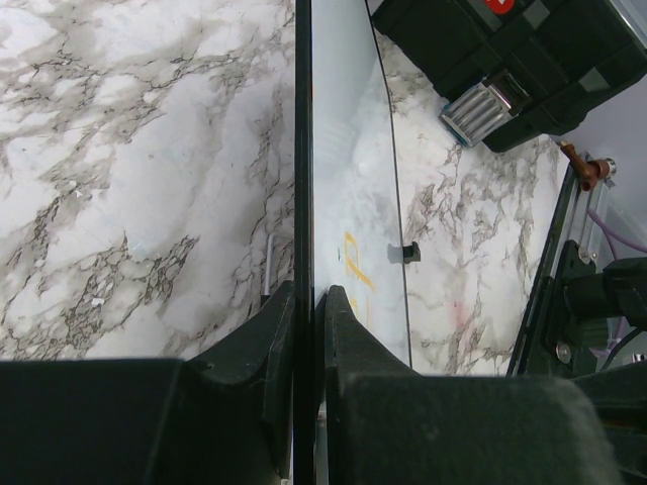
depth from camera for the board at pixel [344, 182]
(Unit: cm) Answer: 18.8 cm.
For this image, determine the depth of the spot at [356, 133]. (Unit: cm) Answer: 22.7 cm.
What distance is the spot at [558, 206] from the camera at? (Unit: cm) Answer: 64.5 cm.
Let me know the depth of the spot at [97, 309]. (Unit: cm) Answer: 29.0 cm.
